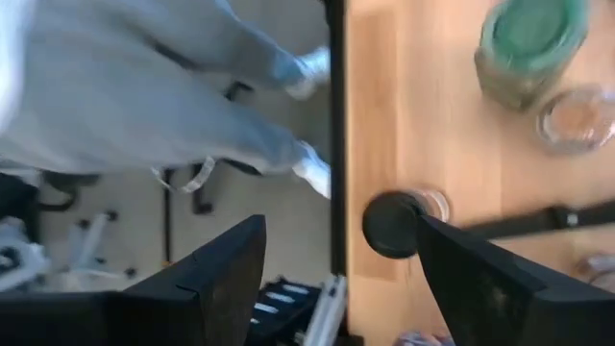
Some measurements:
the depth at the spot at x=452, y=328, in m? Its depth is about 0.084 metres.
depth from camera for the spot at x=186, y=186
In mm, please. The camera is 1496 millimetres from the spot at x=186, y=186.
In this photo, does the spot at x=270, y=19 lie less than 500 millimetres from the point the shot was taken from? no
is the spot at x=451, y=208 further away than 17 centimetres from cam yes
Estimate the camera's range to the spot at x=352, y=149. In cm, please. The camera is 32.6 centimetres from the spot at x=352, y=149.
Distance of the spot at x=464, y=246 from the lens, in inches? It's roughly 3.1 inches from the lens.
